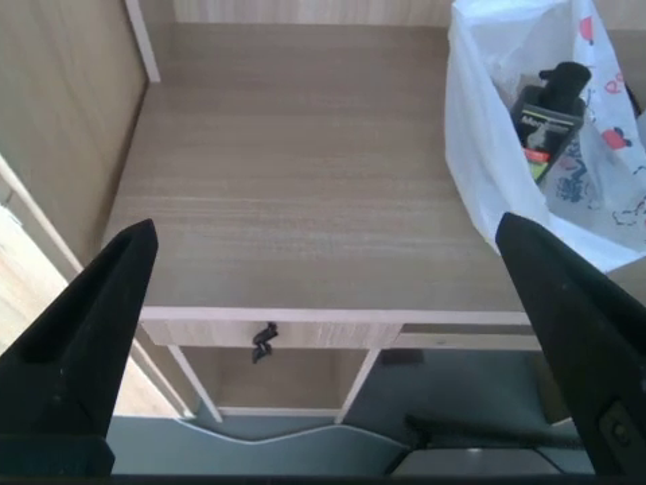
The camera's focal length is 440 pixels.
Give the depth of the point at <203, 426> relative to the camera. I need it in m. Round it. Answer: Maybe 0.99 m.
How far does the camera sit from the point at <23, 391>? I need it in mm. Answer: 70 mm, roughly.
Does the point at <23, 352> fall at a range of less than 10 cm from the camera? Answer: Yes.
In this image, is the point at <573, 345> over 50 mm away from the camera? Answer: Yes.
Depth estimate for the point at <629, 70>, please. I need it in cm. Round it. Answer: About 66 cm.
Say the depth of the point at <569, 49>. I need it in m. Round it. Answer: 0.51 m.
